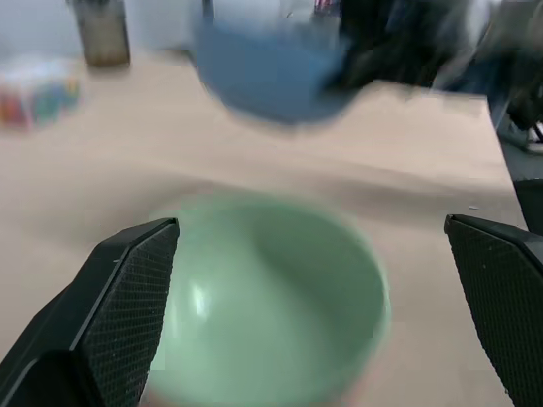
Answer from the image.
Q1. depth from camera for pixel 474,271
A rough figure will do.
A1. 9 cm

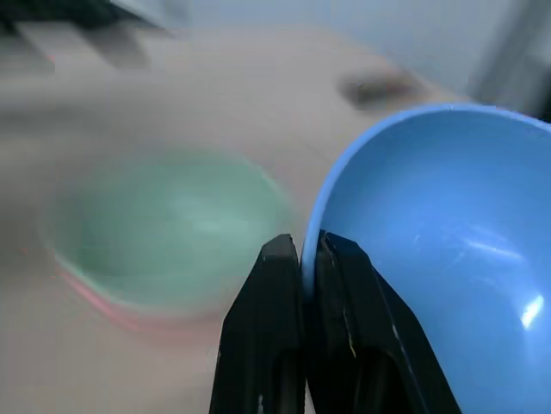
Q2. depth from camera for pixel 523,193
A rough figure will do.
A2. 13 cm

